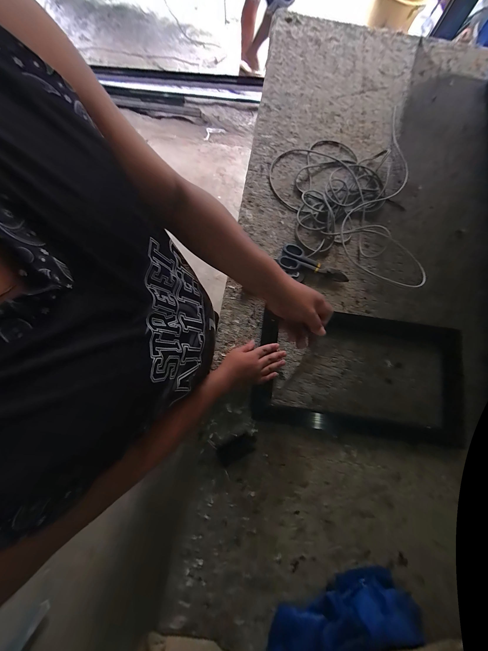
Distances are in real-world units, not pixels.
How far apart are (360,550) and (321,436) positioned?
25.0 centimetres

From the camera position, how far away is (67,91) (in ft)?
0.545

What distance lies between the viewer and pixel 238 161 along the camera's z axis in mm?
1646

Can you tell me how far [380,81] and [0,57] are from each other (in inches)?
43.59

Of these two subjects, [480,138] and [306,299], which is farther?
[480,138]

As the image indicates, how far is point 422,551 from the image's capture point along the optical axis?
50.6 centimetres

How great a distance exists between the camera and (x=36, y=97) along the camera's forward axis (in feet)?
0.488

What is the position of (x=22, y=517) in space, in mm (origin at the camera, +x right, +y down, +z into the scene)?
(-131, 114, 132)

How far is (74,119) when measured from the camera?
6.65 inches

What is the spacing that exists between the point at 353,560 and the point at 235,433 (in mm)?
370

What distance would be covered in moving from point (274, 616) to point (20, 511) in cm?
62.5

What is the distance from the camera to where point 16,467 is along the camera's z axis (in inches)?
5.19

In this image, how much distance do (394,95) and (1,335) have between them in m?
1.192

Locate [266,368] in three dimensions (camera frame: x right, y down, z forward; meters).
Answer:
(0.054, 0.104, 0.540)

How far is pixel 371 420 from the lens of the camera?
55.0cm

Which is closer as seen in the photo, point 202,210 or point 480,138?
point 202,210

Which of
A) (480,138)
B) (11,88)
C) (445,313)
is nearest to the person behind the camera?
(11,88)

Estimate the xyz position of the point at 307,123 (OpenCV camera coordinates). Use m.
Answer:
(0.207, -0.655, 0.723)

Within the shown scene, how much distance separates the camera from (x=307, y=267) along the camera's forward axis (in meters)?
0.617

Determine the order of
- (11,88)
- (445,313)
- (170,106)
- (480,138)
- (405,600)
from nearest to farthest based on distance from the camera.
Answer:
1. (11,88)
2. (405,600)
3. (445,313)
4. (480,138)
5. (170,106)

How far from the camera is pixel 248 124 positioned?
1928 millimetres

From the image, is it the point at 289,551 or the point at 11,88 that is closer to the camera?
the point at 11,88

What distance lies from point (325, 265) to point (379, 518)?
63.8cm
